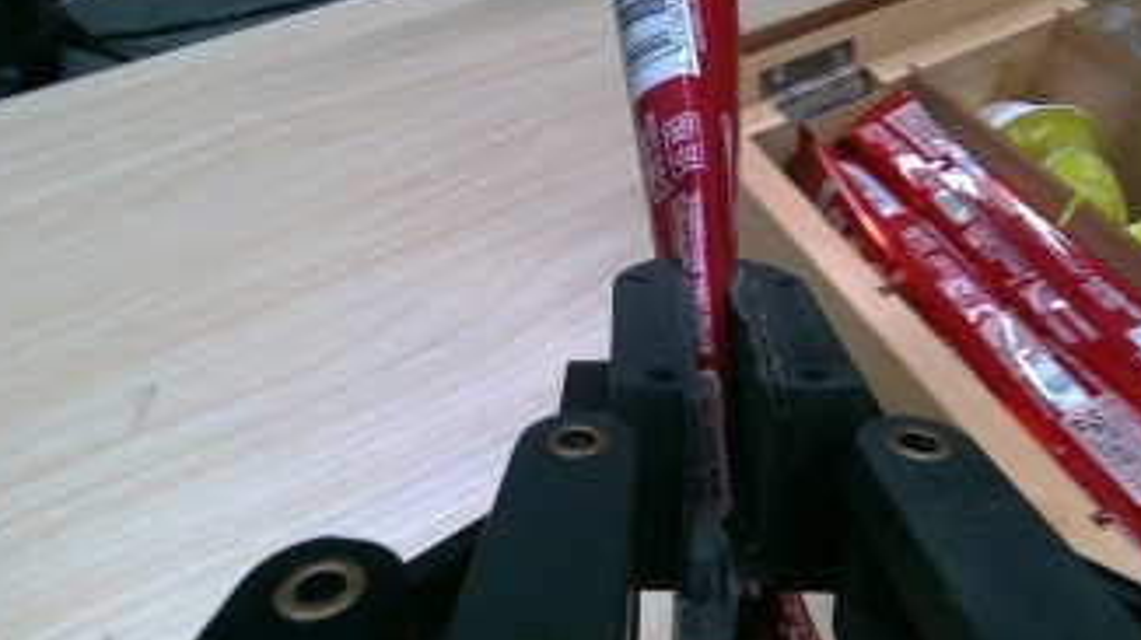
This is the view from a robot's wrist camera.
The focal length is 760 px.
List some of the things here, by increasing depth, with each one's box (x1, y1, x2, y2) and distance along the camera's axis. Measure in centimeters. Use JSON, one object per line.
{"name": "yellow-green creamer cup", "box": [1043, 147, 1127, 224], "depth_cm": 25.1}
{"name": "yellow-green creamer cup", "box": [980, 101, 1106, 164], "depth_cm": 26.4}

